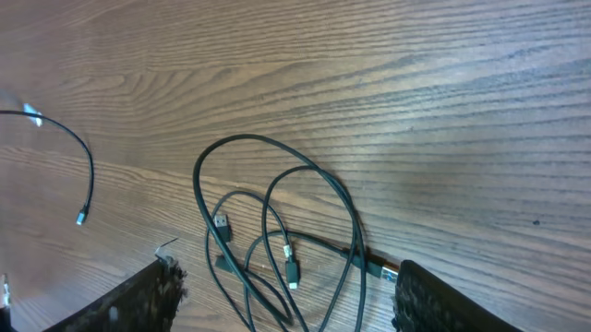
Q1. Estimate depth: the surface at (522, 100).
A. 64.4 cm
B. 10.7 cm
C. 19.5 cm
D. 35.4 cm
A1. C

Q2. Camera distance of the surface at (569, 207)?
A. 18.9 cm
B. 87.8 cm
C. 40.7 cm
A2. A

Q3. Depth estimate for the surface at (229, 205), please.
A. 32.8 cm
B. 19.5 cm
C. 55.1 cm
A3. A

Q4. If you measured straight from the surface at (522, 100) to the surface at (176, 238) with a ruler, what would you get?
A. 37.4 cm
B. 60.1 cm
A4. A

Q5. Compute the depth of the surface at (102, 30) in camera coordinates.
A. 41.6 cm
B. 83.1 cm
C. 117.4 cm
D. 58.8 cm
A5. A

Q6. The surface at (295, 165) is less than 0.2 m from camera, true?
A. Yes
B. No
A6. B

